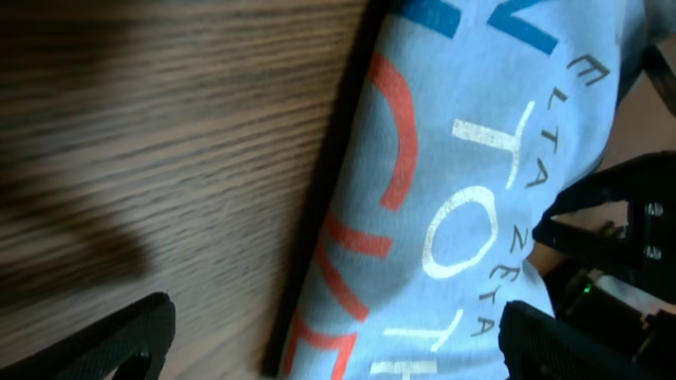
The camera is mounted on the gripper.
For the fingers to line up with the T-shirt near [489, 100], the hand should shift 4.9 cm right.
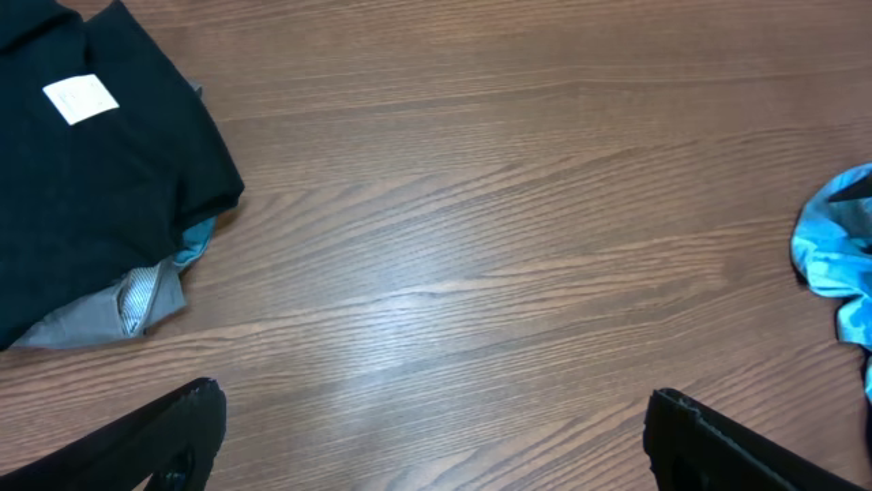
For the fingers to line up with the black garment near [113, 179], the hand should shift 22.1 cm left.
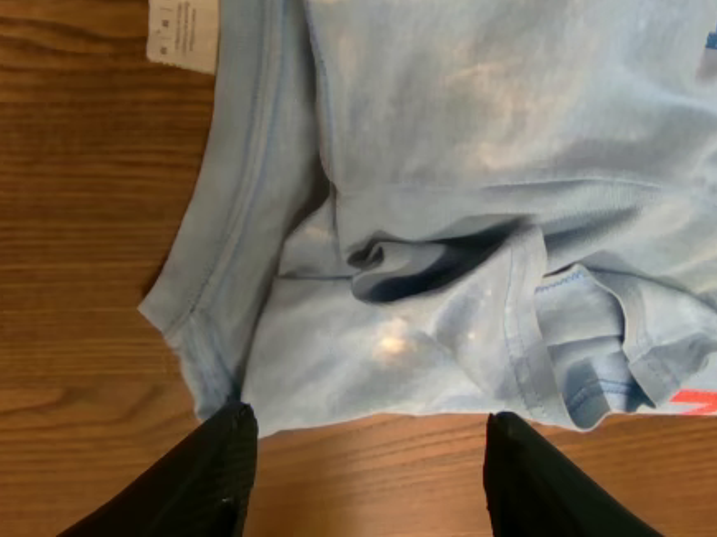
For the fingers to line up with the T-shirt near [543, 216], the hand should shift 6.6 cm right.
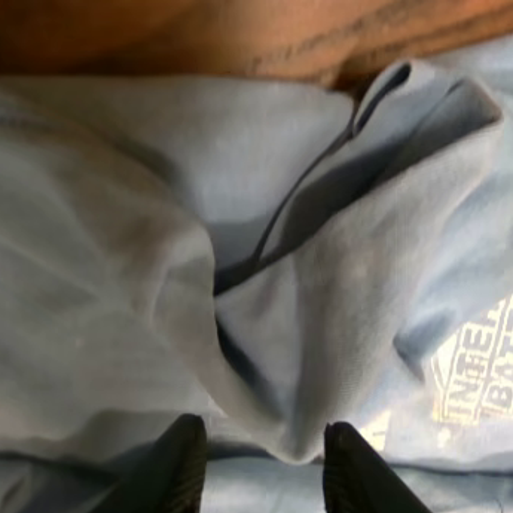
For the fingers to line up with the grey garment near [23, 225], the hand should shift 6.5 cm left.
